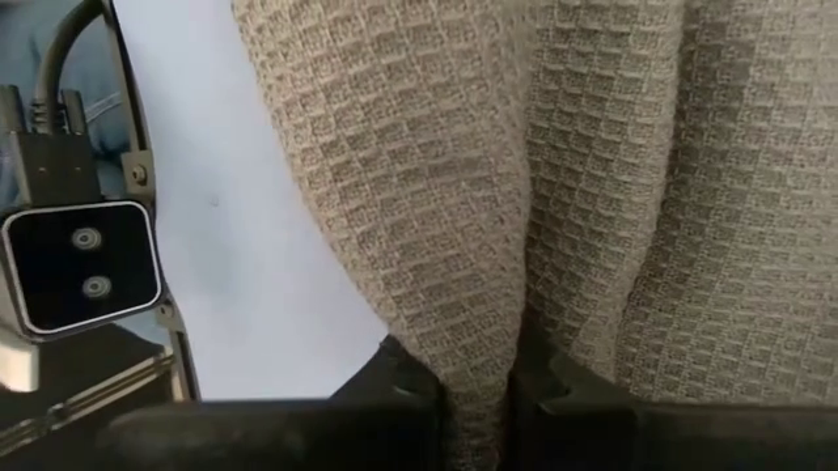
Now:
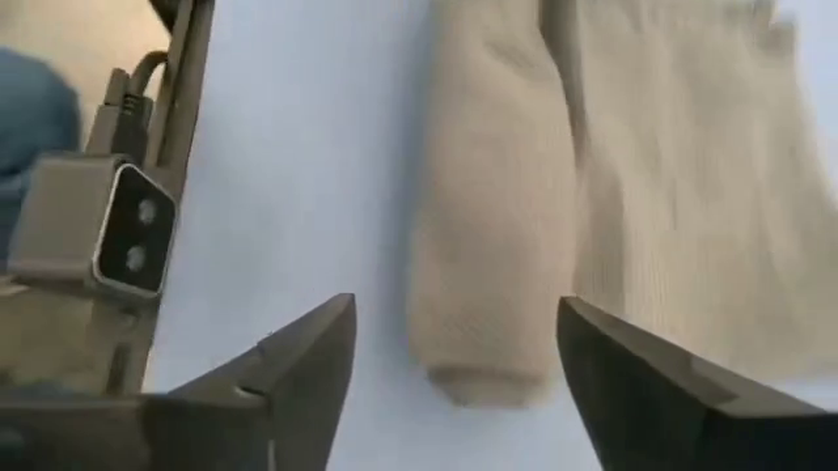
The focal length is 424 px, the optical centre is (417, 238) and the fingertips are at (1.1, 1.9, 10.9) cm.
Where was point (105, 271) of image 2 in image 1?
[46, 323]
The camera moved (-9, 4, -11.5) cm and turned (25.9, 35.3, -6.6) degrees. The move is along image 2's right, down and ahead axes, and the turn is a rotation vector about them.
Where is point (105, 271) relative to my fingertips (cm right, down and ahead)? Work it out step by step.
Match in image 1: (46, 323)
Lens distortion: small
Without the rotation = (46, 323) rotated by (-25.9, -35.3, 6.6) degrees = (-2826, 1113)
Parallax in x = -2826 - 105 = -2931 px
Pixels from centre = -2826 - 417 = -3243 px
Depth = (focal length * move right - pixels from centre * move ahead) / parallax = (424 * (-9) - (-3243) * (-11.5)) / (-2931) = (-3816 - 37294.5) / (-2931) = -41110.5 / (-2931) = 14.0 cm
Right of the camera = (x - centre x) * depth / focal length = (105 - 417) * 14.0 / 424 = -10.3 cm
Down from the camera = (y - centre y) * depth / focal length = (271 - 238) * 14.0 / 424 = 1.1 cm
Offset = (right, down, depth) - fingertips = (-10.3, 1.1, 14.0) - (1.1, 1.9, 10.9) = (-11.4, -0.8, 3.1) cm
If I closed now, would that point be between the fingertips? no
